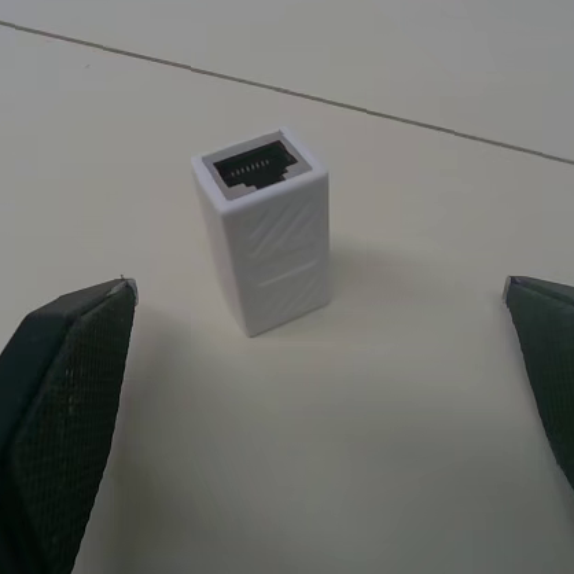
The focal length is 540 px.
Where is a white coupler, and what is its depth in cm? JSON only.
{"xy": [262, 242], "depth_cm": 9.1}
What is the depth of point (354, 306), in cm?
10.8
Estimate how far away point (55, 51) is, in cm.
19.0
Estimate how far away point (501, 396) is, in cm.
9.4
